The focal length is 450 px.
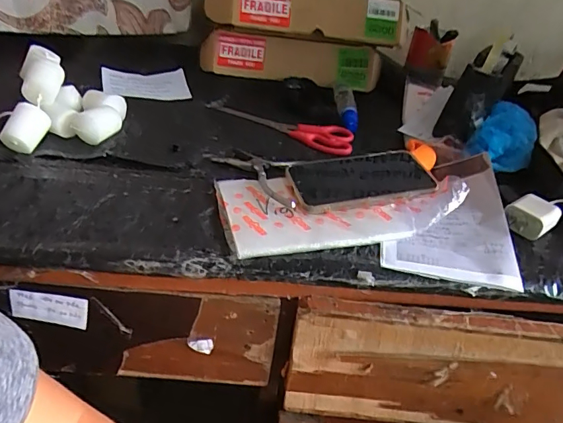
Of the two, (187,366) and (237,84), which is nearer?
(187,366)

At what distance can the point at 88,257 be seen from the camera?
14.99 inches

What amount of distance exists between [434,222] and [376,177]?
0.255 feet

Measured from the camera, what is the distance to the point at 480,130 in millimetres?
578

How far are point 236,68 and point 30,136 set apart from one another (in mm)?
345

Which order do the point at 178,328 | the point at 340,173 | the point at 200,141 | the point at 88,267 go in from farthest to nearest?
the point at 200,141, the point at 340,173, the point at 178,328, the point at 88,267

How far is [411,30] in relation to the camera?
83.8cm

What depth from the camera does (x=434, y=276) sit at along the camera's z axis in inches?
15.96

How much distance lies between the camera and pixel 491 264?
410 mm

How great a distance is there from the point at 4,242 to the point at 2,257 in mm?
13

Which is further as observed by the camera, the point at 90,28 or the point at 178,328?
the point at 90,28

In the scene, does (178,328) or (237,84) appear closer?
(178,328)

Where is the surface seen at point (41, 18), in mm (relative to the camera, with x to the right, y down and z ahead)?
(-379, -304, 707)

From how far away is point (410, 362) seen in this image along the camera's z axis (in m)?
0.419

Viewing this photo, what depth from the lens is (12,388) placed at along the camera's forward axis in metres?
0.270

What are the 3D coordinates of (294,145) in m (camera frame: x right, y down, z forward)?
(0.016, -0.084, 0.571)

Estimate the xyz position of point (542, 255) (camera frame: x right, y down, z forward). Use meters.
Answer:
(0.268, 0.045, 0.460)

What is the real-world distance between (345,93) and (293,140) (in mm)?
173

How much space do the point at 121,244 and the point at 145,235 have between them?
0.074 ft

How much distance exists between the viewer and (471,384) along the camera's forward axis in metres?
0.425

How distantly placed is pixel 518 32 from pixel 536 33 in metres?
0.043

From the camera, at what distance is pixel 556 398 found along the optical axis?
43.2cm

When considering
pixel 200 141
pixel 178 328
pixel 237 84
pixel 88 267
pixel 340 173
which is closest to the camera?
pixel 88 267
